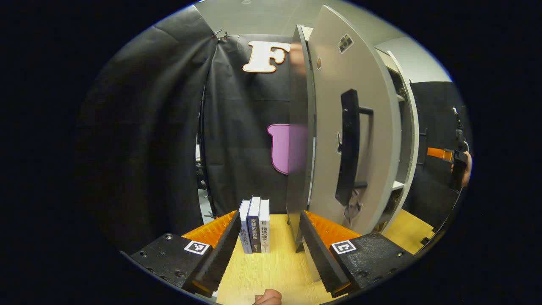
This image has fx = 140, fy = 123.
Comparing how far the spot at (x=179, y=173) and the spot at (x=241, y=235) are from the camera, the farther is the spot at (x=179, y=173).
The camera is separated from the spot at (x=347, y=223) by 15.5 cm.
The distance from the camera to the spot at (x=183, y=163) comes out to 50.1 cm.
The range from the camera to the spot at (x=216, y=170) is 63.8 cm.
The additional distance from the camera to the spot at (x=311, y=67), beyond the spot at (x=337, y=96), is 9.8 cm.
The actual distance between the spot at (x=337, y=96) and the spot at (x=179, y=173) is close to 61.8 cm.
